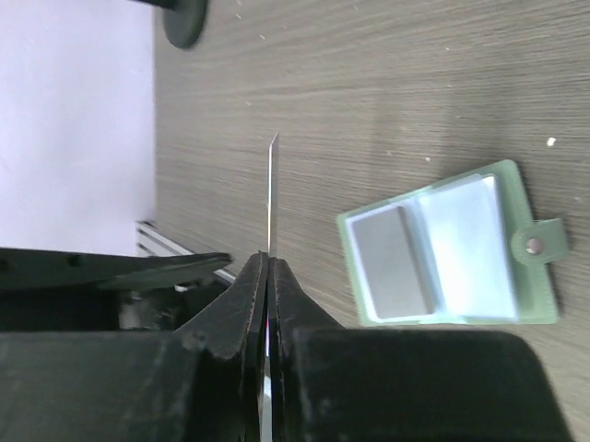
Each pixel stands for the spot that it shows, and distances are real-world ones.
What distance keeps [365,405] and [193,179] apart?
577 mm

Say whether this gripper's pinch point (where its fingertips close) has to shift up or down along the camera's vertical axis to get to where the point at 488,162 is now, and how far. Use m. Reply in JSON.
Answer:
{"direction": "up", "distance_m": 0.057}

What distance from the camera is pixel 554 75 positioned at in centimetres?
24.1

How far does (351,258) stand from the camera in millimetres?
370

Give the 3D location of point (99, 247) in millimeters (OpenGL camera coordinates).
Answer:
(-356, -48, -703)

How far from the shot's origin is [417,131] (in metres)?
0.310

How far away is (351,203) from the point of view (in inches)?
14.41

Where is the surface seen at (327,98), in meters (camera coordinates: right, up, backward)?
(0.030, 0.115, -0.373)

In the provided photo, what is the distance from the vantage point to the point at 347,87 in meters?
0.355

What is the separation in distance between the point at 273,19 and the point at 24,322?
36.3 cm

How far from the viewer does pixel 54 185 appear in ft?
2.074

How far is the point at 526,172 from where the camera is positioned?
0.258 m

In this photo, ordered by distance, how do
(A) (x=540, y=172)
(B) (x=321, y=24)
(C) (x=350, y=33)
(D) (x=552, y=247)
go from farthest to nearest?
(B) (x=321, y=24) → (C) (x=350, y=33) → (A) (x=540, y=172) → (D) (x=552, y=247)

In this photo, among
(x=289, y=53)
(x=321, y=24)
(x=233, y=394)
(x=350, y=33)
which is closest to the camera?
(x=233, y=394)

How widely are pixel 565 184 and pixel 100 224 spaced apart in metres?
0.682

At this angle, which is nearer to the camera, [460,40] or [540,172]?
[540,172]

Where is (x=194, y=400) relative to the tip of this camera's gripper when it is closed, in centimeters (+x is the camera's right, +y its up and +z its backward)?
(0.2, 0.1, 11.3)

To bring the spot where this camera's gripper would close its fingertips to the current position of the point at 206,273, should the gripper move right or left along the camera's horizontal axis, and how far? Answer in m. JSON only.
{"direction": "left", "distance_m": 0.040}

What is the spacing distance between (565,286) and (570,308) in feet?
0.044

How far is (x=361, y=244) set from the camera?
34.6cm

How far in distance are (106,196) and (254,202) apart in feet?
1.190

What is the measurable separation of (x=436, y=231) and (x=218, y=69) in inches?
13.79

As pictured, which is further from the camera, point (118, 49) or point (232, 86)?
point (118, 49)

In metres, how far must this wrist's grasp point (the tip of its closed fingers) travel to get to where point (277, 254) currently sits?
0.303

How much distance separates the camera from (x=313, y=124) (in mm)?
389

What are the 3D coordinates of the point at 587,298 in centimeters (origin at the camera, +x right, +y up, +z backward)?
(17.2, -4.6, -24.1)

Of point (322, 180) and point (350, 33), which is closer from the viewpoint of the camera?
point (350, 33)
